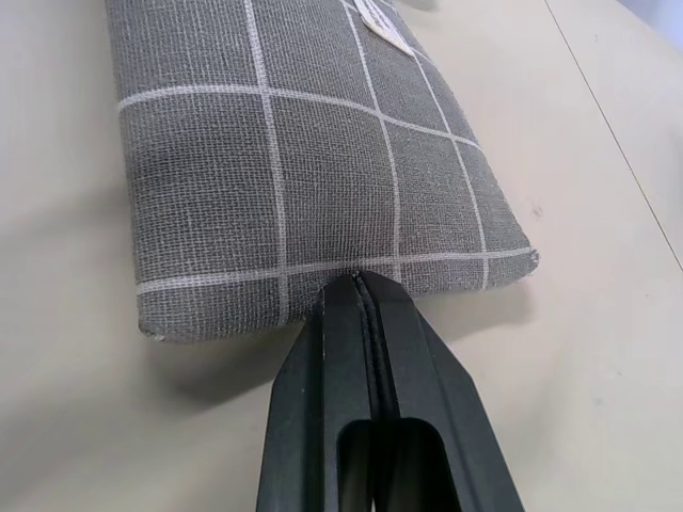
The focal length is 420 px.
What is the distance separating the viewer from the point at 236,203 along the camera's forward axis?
0.285 ft

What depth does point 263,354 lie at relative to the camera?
0.102 m

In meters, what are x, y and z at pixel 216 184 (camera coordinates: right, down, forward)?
(-0.024, -0.015, 0.086)

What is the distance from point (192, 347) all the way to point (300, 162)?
4.8cm

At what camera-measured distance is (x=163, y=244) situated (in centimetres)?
8.1

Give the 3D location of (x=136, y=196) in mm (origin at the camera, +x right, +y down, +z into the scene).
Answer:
(-39, -12, 82)

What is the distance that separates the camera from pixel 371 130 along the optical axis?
0.352ft

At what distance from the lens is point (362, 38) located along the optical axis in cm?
12.1

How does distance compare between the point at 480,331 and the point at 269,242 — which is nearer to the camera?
the point at 269,242

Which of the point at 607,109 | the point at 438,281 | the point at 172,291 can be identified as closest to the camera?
the point at 172,291

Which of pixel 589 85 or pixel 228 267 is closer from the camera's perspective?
pixel 228 267

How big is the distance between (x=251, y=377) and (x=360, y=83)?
0.079 meters

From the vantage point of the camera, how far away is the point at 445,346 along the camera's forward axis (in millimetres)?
72

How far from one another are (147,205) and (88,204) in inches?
1.04

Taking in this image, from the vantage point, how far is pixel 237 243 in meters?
0.086

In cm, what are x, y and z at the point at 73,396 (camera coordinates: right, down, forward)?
(-5.1, 2.7, 8.0)

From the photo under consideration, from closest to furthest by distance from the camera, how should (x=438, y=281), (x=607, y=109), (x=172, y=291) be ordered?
(x=172, y=291)
(x=438, y=281)
(x=607, y=109)

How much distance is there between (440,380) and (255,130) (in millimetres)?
62

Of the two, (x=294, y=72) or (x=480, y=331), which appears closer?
(x=294, y=72)

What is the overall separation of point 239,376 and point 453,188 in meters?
0.080

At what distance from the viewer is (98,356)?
85 mm

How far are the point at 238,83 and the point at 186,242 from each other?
0.118ft

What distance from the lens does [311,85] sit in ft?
0.321
